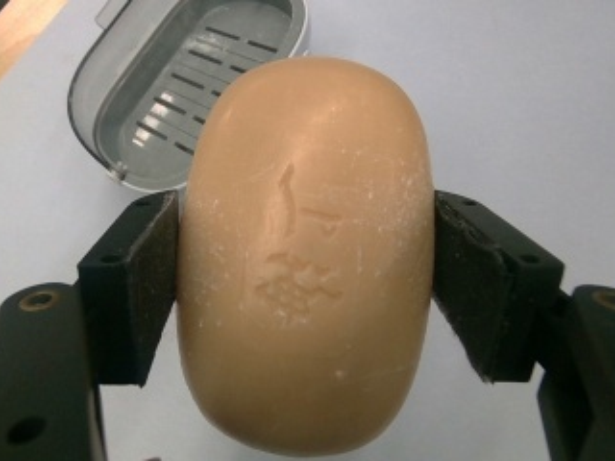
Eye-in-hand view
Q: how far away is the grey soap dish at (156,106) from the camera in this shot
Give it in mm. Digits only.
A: 217
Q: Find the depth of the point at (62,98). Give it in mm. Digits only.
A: 252
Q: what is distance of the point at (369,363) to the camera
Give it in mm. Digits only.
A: 82
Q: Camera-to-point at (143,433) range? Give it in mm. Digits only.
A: 213
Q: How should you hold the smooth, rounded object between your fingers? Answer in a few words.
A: Firmly but gently, avoiding slips
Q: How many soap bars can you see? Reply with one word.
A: One
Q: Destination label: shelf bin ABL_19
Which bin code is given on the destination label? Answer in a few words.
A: Shelf bin ABL_19
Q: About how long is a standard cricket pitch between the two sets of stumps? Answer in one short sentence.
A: A cricket pitch is about 20 metres (22 yards) long between the stumps.
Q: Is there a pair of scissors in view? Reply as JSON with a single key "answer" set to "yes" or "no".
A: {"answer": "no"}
